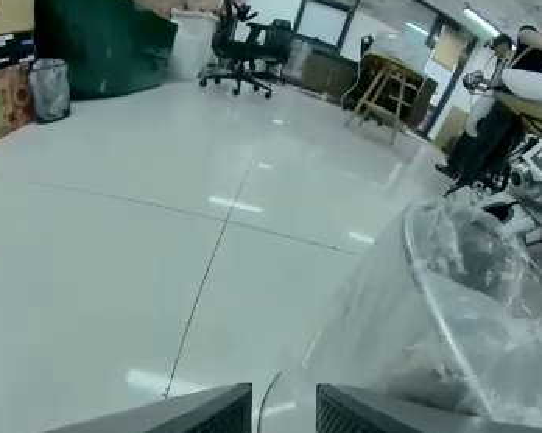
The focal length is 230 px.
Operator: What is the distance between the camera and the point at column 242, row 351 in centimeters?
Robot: 31.4 centimeters.
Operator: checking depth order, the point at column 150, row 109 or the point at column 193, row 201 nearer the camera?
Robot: The point at column 193, row 201.
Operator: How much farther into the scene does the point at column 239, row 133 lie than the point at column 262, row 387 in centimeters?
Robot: 87.1 centimeters.
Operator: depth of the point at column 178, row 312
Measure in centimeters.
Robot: 34.4 centimeters.
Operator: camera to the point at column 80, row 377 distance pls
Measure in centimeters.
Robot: 21.9 centimeters.
